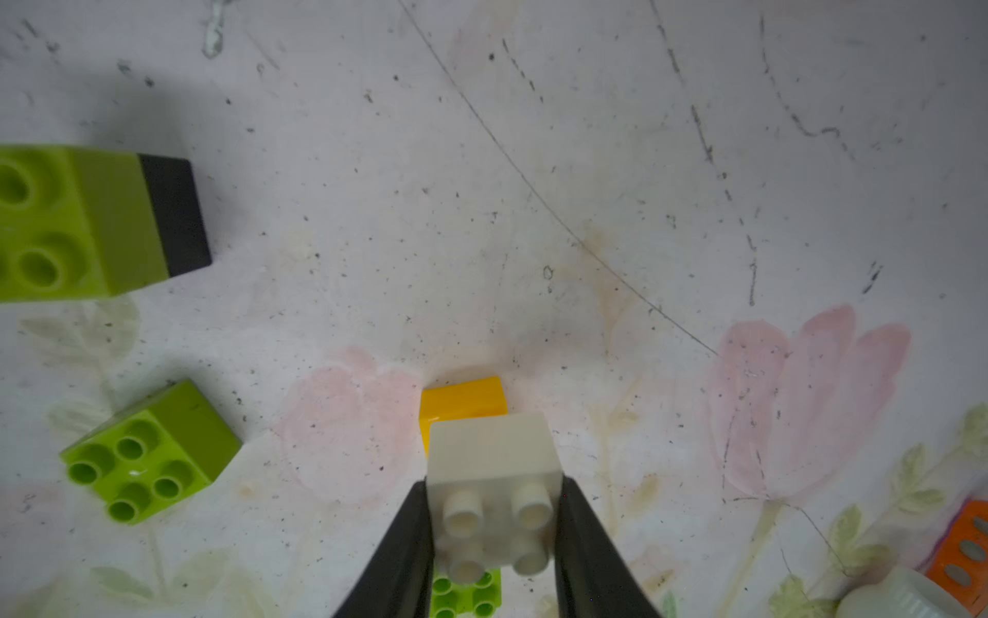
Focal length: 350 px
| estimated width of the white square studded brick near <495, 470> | 0.032 metres |
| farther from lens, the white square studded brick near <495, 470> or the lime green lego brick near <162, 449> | The lime green lego brick |
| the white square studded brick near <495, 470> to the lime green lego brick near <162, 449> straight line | 0.111 metres |
